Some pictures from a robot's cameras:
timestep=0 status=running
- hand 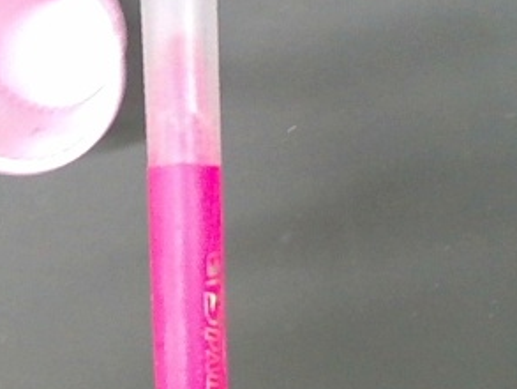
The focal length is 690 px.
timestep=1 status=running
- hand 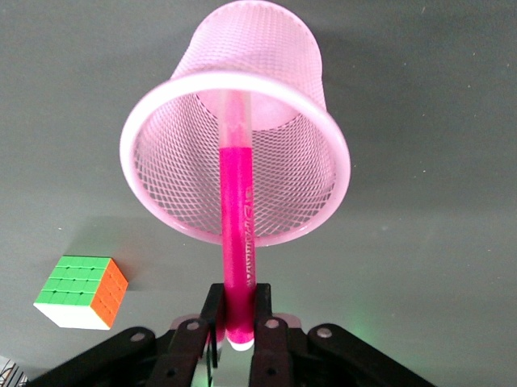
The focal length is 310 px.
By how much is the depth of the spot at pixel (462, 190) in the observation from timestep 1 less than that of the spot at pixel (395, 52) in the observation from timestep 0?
161 mm
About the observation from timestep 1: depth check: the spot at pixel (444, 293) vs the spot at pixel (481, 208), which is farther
The spot at pixel (444, 293)
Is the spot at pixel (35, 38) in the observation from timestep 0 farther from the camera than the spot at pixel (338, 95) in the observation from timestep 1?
Yes
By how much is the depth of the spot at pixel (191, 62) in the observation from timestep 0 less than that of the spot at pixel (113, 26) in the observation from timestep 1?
36 mm
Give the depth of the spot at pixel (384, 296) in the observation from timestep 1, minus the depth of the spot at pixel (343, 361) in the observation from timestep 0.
-105 mm
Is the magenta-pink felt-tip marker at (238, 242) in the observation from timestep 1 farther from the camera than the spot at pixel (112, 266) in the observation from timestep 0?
No
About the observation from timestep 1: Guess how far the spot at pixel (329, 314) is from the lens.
426 mm
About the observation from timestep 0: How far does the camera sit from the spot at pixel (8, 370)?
453 mm
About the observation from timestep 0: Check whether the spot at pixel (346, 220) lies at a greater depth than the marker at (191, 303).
Yes
